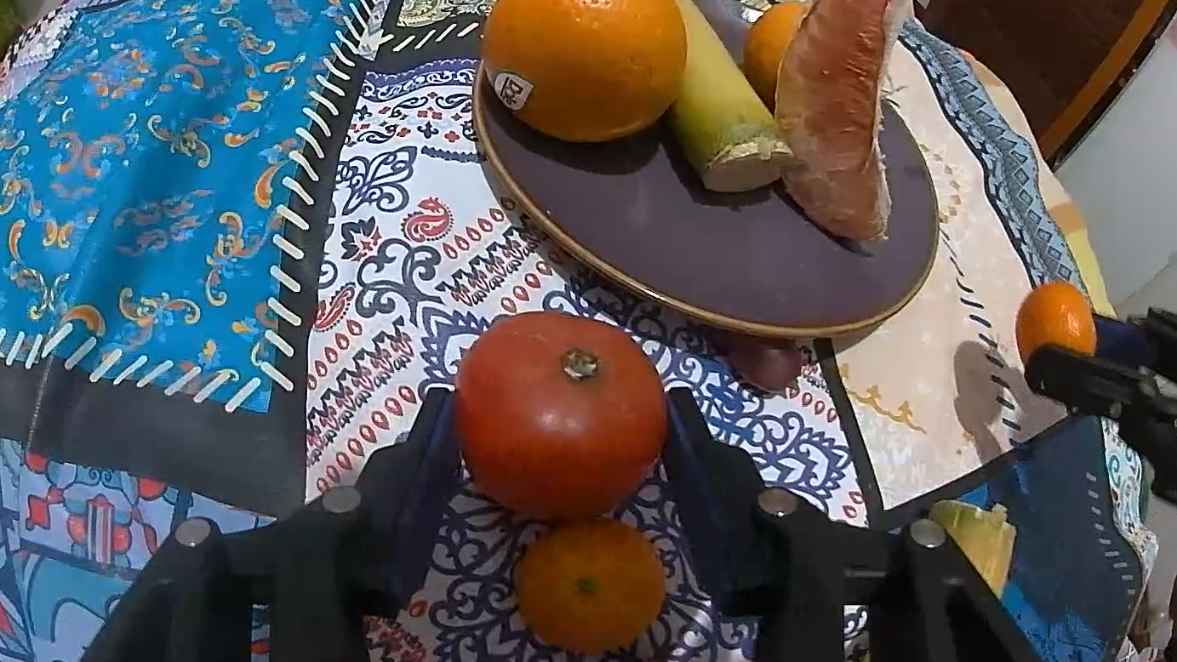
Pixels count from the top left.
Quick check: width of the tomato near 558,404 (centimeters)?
4.5 cm

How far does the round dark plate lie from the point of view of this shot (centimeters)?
16.6 cm

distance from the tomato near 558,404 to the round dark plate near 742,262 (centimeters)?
9.4 cm

